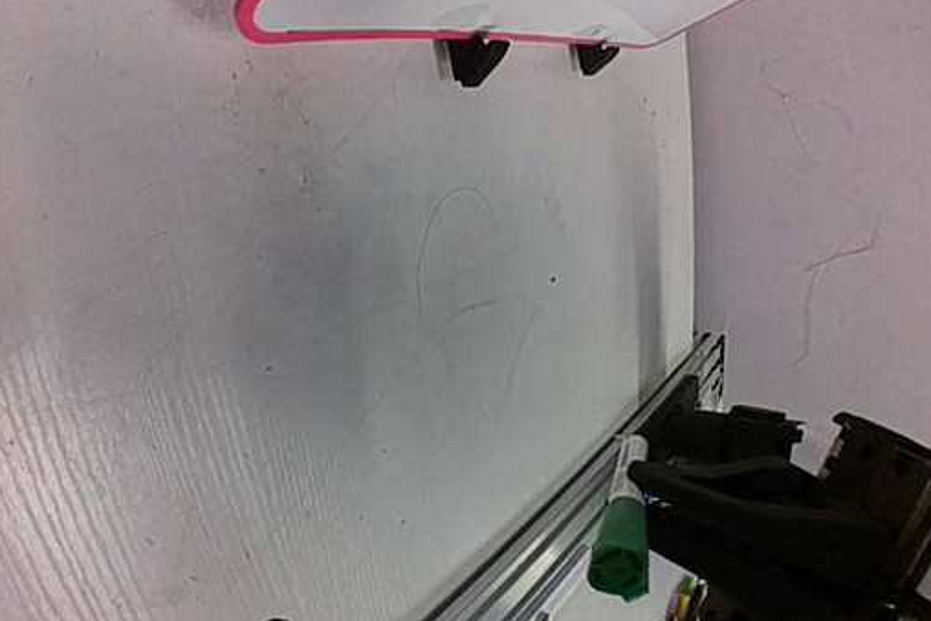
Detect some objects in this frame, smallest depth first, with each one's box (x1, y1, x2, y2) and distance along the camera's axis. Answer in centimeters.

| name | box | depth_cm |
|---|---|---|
| black clip | [444, 33, 509, 88] | 29.8 |
| black clip | [572, 42, 619, 77] | 41.9 |

